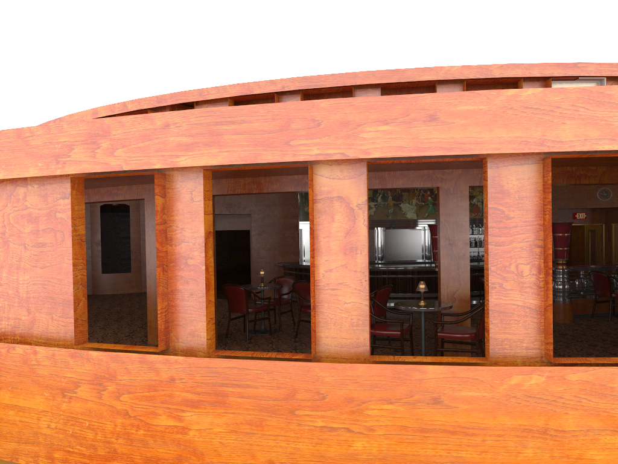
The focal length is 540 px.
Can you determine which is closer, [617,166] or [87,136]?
[87,136]

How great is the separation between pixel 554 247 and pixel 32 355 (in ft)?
25.0

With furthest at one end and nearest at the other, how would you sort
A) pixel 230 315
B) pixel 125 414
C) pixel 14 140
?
pixel 230 315, pixel 14 140, pixel 125 414

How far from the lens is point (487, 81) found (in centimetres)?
646

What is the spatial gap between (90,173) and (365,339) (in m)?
2.74

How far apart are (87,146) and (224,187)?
270cm

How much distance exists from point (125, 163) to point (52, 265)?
1.32 metres

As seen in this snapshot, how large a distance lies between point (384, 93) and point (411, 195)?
29.7ft

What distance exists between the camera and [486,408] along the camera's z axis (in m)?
3.70

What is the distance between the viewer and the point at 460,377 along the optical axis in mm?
3728

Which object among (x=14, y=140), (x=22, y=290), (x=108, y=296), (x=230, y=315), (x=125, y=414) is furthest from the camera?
(x=108, y=296)

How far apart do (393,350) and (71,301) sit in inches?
155

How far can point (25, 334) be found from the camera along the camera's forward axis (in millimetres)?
4997

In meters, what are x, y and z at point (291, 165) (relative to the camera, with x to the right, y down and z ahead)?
(-0.13, -0.55, 4.03)

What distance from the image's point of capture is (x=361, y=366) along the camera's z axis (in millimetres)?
3831

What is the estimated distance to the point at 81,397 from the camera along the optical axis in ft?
14.6

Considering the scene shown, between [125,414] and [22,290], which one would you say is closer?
[125,414]

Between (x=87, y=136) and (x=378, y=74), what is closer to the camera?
(x=87, y=136)

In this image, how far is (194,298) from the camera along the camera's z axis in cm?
436

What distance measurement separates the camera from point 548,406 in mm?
3669

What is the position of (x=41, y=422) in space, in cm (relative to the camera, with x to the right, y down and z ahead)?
(-232, 158, 465)

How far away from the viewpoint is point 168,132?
414 centimetres

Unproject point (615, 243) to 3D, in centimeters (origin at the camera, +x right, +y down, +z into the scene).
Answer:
(919, 11, 1603)
